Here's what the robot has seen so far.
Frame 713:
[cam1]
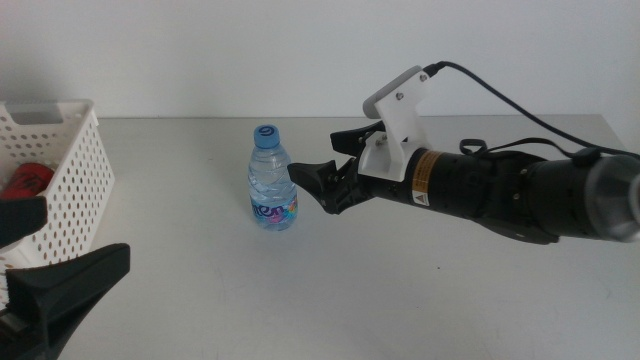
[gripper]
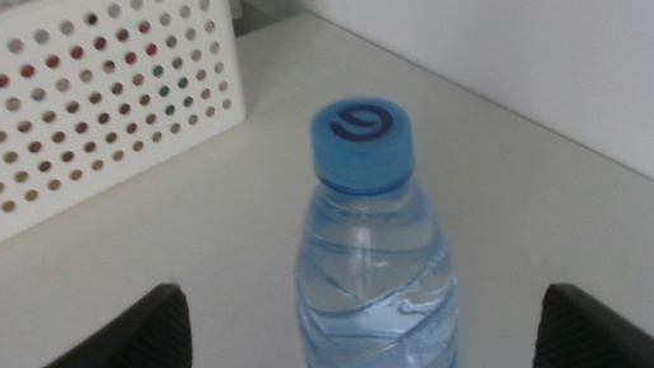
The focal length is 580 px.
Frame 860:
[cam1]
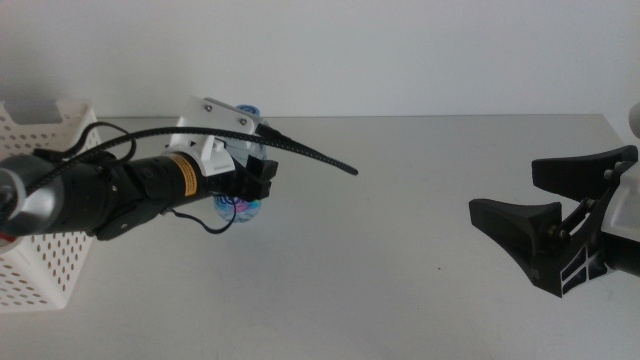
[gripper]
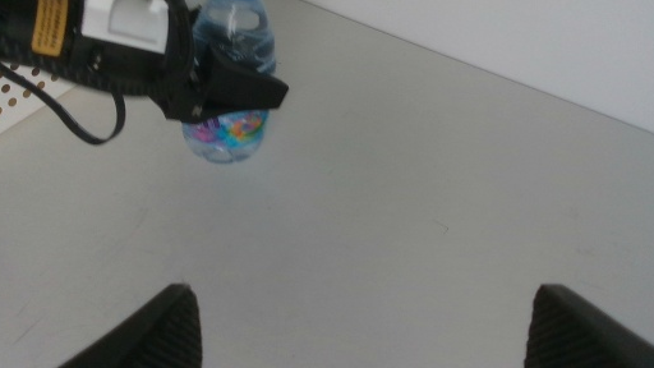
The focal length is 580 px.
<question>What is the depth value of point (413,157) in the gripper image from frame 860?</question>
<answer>About 53.1 cm</answer>
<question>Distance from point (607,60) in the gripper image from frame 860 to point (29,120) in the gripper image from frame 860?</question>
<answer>About 54.8 cm</answer>
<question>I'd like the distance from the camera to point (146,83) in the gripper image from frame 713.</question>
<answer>About 40.0 cm</answer>
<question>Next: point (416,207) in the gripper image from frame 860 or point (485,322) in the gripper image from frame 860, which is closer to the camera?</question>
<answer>Point (485,322) in the gripper image from frame 860</answer>
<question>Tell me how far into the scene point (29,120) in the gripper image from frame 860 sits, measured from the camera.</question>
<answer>About 57.3 cm</answer>
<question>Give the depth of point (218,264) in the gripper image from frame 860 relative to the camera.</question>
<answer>About 45.6 cm</answer>
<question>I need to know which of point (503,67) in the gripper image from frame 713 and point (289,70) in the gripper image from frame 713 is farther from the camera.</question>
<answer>Point (289,70) in the gripper image from frame 713</answer>
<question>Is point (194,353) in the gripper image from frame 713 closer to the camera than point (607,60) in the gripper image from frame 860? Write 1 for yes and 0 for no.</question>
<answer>1</answer>
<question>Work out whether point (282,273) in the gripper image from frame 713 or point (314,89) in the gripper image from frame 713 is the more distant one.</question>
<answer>Point (314,89) in the gripper image from frame 713</answer>
